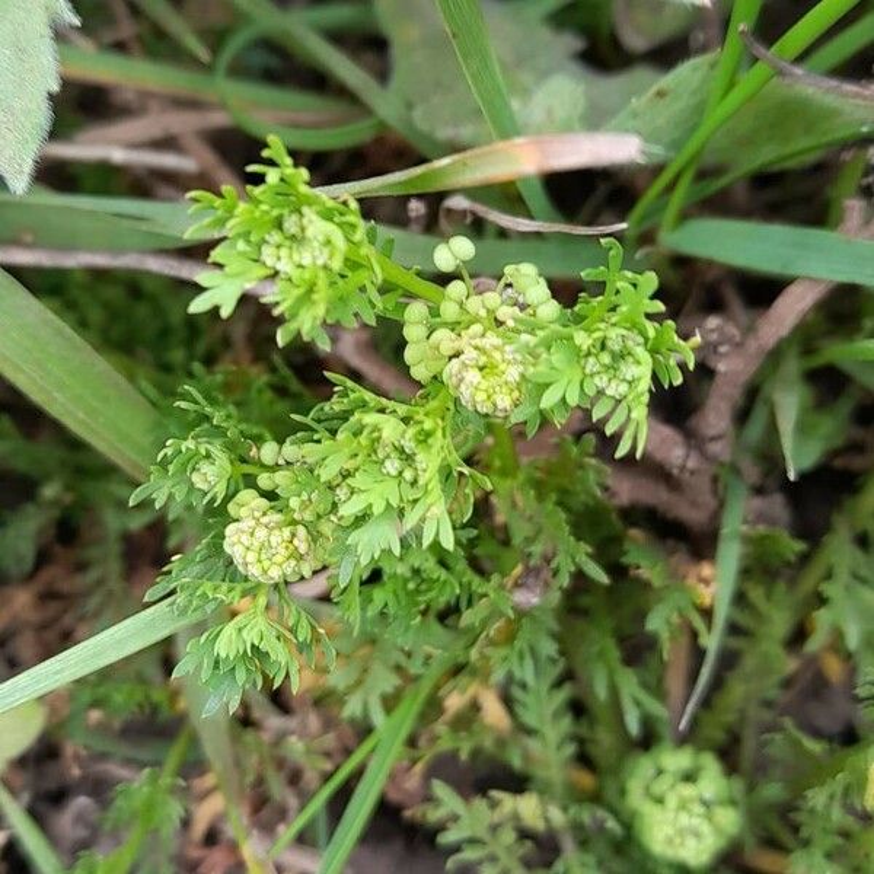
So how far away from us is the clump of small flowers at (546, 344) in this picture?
I'd estimate 110 mm.
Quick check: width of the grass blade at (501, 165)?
I'd estimate 3 mm.
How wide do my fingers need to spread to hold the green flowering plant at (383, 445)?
Looks like 37 mm.
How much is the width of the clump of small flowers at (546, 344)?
It's about 12 mm across.
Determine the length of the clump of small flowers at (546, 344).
I'd guess 17 mm.
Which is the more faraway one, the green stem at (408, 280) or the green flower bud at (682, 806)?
That would be the green flower bud.
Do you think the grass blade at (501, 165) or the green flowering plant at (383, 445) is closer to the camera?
The green flowering plant is closer.
